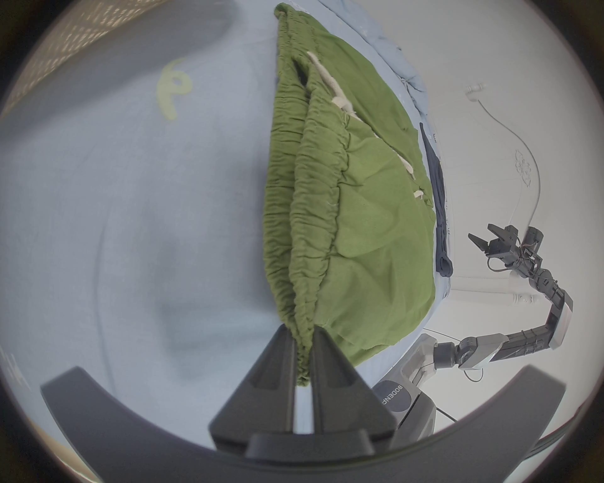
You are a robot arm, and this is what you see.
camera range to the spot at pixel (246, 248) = 9 cm
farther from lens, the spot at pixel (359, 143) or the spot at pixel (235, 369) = the spot at pixel (359, 143)
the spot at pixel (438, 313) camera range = 59 cm
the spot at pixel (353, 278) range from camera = 10 cm
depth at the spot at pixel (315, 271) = 9 cm
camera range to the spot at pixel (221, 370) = 7 cm
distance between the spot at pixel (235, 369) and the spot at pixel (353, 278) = 9 cm
